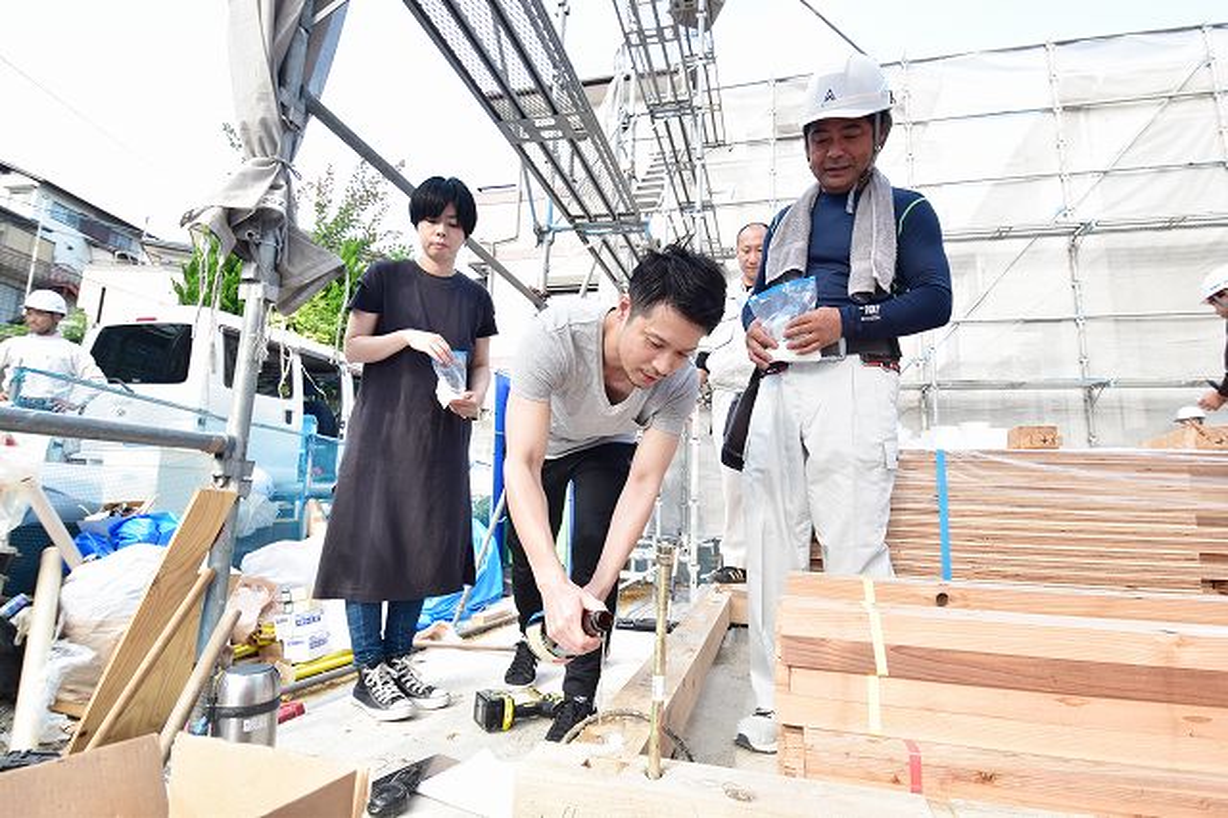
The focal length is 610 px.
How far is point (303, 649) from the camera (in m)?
2.273
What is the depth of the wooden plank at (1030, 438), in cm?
288.3
